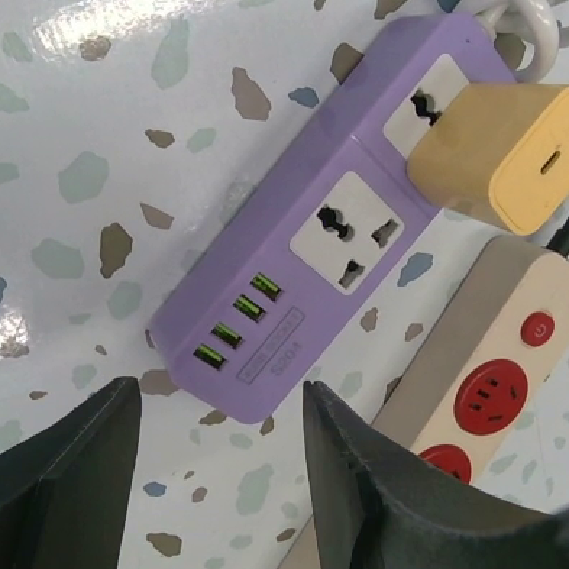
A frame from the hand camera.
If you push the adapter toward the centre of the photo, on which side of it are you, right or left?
right

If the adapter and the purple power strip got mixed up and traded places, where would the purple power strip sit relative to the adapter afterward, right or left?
right

